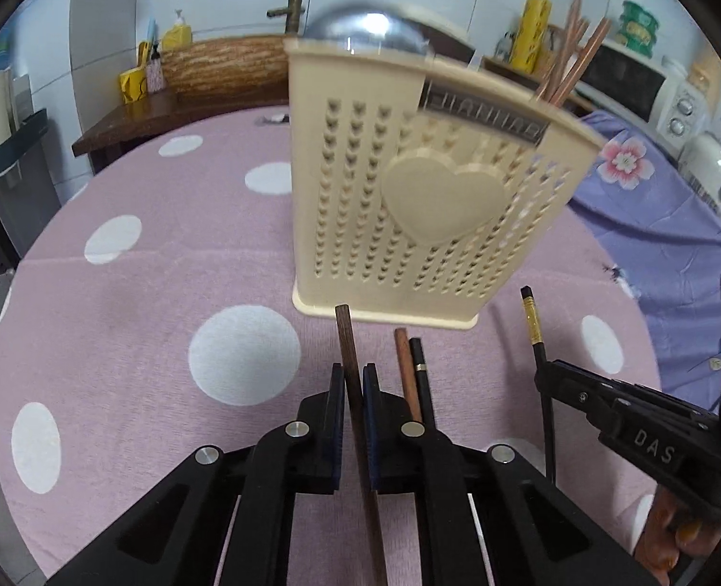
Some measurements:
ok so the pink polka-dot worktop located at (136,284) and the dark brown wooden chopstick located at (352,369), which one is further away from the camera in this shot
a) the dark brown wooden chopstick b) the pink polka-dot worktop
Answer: b
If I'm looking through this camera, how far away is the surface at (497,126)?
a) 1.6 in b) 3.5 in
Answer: b
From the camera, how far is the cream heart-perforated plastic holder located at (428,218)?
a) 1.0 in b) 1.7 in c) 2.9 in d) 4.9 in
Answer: d
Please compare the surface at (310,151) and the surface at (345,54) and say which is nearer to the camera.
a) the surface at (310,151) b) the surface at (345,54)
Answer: b
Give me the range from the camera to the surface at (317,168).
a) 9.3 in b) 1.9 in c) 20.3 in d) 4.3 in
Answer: d
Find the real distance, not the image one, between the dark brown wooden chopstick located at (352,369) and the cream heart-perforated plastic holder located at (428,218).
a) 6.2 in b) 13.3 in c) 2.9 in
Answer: c
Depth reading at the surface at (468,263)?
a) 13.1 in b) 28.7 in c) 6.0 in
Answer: c
